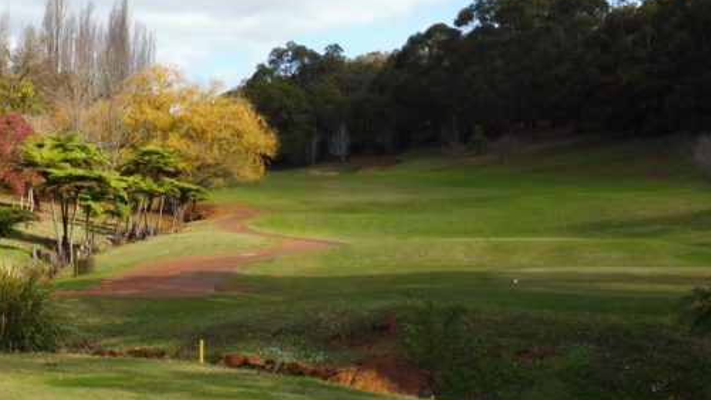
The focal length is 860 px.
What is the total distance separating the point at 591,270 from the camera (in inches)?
959

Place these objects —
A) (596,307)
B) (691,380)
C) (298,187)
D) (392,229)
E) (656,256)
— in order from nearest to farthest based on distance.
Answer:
(691,380)
(596,307)
(656,256)
(392,229)
(298,187)

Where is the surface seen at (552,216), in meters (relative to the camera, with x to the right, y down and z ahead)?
(10.84, 0.90, 47.79)

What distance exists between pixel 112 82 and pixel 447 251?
1514 inches

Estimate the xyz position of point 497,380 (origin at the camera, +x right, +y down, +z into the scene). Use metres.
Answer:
(2.24, 2.86, 13.72)

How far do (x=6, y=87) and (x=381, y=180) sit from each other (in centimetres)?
3248

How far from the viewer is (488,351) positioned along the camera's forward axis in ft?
47.8

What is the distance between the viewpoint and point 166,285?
2444 cm

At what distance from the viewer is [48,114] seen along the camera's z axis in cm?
6578

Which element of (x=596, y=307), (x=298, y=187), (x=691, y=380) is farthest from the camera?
(x=298, y=187)

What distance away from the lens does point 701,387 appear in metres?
13.0

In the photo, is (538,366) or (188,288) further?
(188,288)

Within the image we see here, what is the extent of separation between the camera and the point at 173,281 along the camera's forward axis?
25.5 metres

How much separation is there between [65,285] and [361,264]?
10.0 meters

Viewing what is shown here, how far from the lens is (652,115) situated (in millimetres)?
79160

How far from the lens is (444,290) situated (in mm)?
20331

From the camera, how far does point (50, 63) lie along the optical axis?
78595mm

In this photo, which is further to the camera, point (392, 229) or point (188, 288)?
point (392, 229)

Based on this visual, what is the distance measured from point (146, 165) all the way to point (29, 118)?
44.4 ft

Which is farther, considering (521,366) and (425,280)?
(425,280)

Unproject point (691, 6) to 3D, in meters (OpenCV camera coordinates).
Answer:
(28.54, -16.46, 74.01)

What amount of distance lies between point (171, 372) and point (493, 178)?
217 feet

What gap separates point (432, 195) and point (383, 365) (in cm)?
4791
